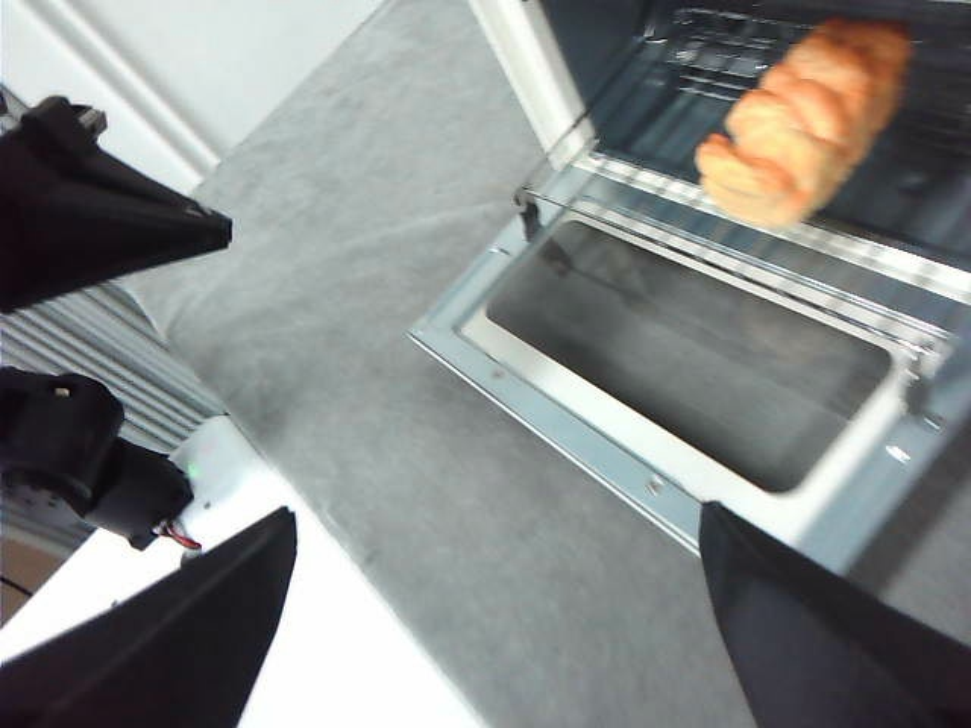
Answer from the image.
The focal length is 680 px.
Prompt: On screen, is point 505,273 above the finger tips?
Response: Yep.

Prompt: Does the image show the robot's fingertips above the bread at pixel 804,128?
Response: Nope.

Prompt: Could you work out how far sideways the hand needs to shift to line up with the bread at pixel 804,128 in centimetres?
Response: right by 13.1

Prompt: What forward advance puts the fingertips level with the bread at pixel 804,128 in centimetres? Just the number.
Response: 20.6

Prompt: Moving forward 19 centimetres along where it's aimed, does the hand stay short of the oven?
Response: Yep.

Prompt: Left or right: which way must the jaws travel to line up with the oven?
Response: right

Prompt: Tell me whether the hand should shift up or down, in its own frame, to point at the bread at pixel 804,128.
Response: up

